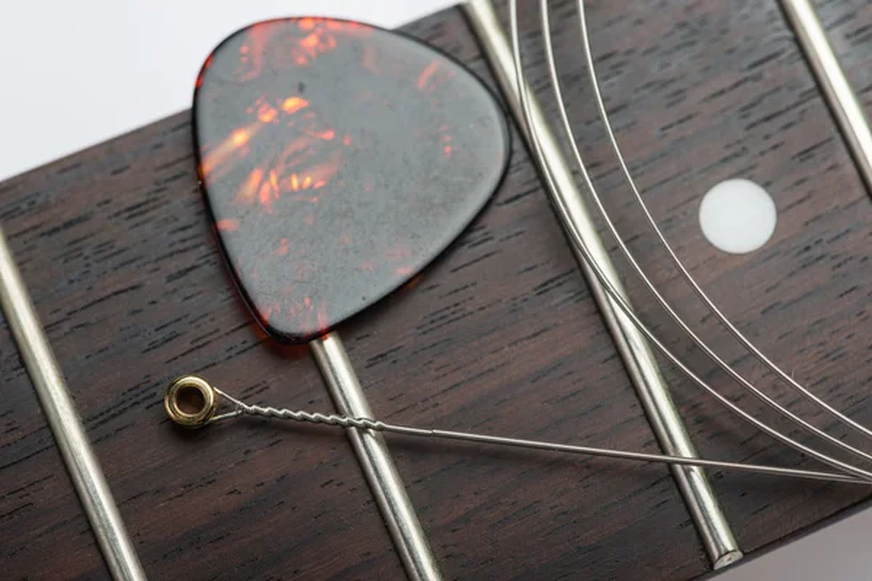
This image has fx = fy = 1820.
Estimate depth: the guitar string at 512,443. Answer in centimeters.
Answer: ~14.0 cm
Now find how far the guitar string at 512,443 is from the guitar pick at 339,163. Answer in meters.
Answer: ~0.026 m
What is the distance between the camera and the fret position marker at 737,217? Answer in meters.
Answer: ~0.144 m
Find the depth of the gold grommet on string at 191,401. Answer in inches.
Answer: ~5.5 in
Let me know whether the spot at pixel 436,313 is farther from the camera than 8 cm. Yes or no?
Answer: Yes
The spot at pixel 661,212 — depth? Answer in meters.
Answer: ~0.144 m
